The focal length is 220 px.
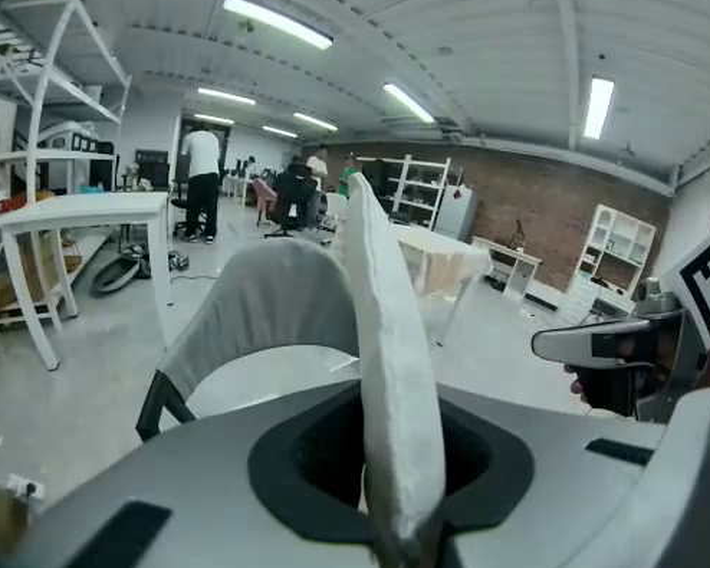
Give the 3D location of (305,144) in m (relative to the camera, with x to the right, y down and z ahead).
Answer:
(-1.654, -4.345, 6.127)

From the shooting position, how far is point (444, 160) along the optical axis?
419.3 cm

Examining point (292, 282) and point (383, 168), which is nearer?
point (292, 282)

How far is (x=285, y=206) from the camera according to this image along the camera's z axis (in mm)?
2738

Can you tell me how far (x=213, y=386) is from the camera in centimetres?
97.8

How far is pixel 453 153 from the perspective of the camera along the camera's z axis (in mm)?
4016

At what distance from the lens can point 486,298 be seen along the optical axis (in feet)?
9.777

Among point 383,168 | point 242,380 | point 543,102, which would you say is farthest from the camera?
point 383,168

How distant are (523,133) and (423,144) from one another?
7.619 feet

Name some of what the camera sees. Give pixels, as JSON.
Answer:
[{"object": "cushion", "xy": [388, 357]}]

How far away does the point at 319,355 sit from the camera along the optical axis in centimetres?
135.3

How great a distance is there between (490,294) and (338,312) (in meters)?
3.496

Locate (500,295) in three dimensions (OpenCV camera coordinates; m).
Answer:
(2.478, 0.221, 3.239)

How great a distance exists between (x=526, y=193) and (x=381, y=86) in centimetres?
333.9

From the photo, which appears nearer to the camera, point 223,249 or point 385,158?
point 223,249

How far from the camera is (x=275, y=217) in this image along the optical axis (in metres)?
2.815

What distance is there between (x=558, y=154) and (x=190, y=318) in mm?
5278

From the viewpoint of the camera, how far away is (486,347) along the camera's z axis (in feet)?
5.857
